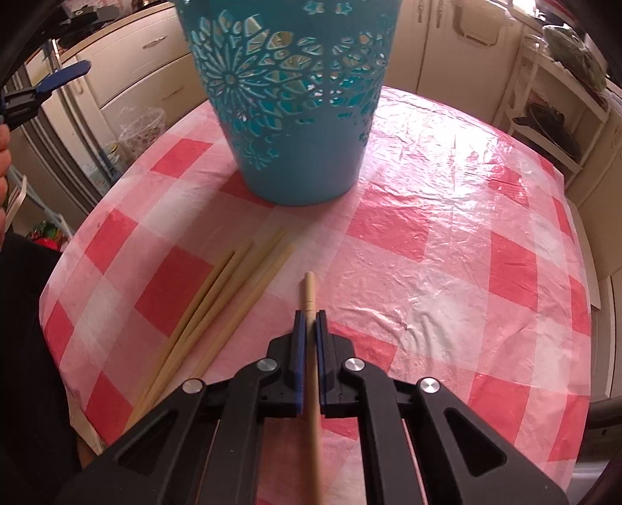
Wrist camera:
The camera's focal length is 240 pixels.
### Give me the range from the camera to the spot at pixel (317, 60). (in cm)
7.3 cm

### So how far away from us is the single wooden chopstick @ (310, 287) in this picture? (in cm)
13.8 cm

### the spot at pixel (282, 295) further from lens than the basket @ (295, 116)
yes

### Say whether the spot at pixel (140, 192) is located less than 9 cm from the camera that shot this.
no

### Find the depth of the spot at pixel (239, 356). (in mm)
121 mm

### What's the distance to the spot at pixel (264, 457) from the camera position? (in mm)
92 mm

